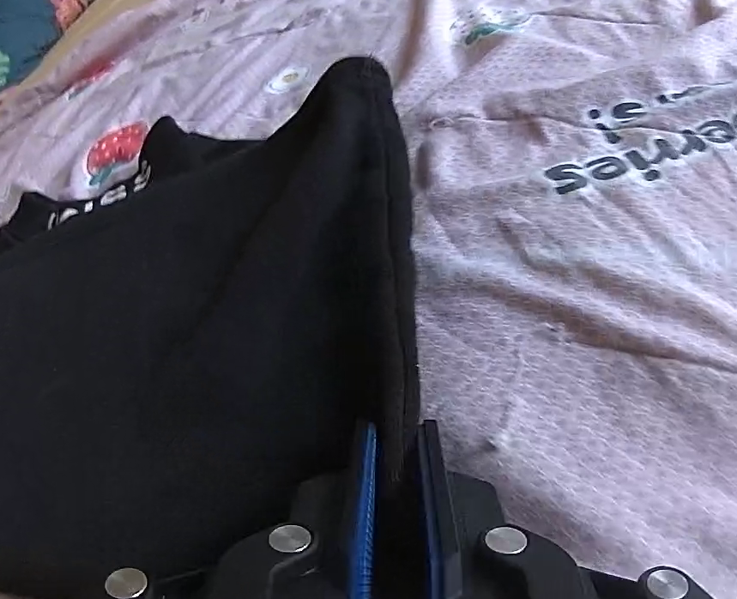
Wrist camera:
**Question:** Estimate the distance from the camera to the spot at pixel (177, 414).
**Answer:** ~16.6cm

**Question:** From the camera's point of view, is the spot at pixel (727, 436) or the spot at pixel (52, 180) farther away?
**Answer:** The spot at pixel (52, 180)

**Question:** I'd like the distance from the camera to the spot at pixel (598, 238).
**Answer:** ~16.9cm

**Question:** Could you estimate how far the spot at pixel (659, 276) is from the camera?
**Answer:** ~15.2cm

